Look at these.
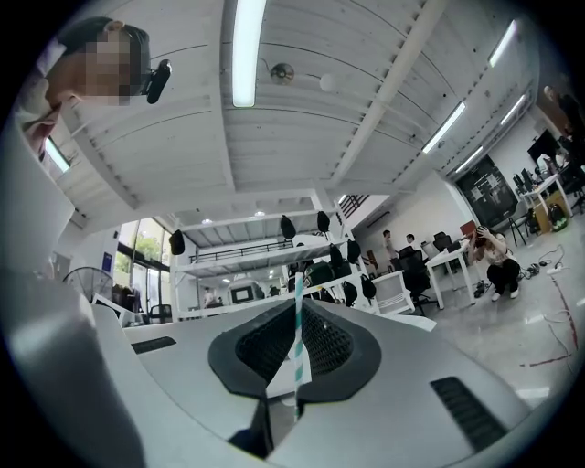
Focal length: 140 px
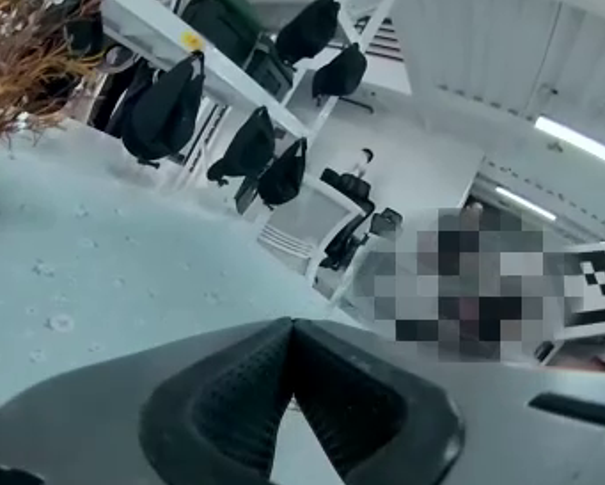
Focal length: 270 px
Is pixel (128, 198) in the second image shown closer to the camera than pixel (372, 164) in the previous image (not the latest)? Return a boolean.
true
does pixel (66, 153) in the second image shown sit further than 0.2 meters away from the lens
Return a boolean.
true
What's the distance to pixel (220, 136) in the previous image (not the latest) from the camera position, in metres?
1.24
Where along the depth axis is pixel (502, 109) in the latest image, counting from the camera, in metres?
2.71
